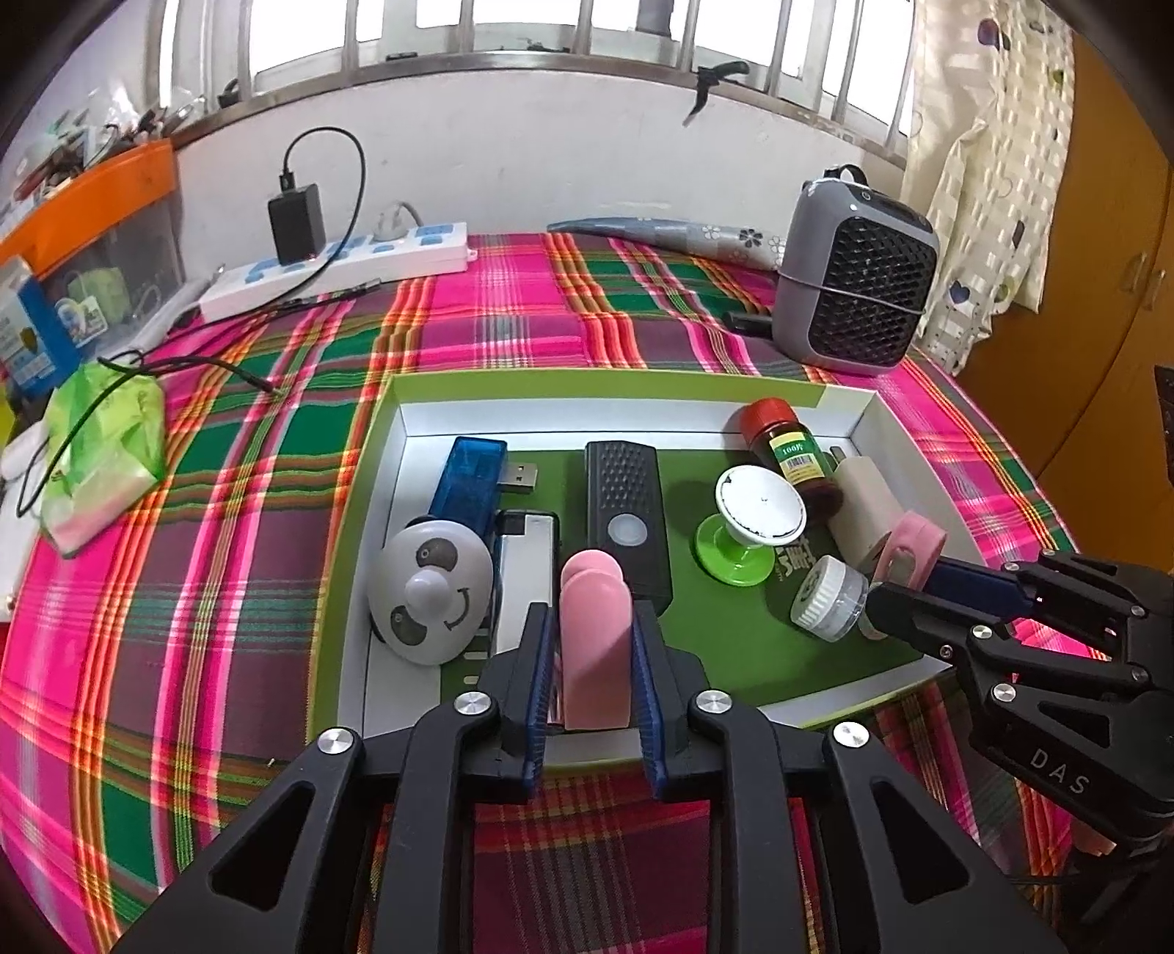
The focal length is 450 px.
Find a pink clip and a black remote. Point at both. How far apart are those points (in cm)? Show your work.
Pink clip: pixel (914, 543), depth ≈ 12.8 cm
Black remote: pixel (628, 514), depth ≈ 15.0 cm
Offset across the image ≈ 10.2 cm
Depth offset = 15.0 - 12.8 = 2.2 cm
Straight-line distance = √(offset across the image² + depth offset²) = √(10.2² + 2.2²) = 10.4 cm
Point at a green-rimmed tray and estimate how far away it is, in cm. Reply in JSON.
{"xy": [382, 470], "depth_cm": 16.0}
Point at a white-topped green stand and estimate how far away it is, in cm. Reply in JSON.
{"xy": [756, 514], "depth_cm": 14.2}
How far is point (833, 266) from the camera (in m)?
0.215
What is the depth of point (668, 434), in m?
0.209
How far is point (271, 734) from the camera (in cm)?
10.7
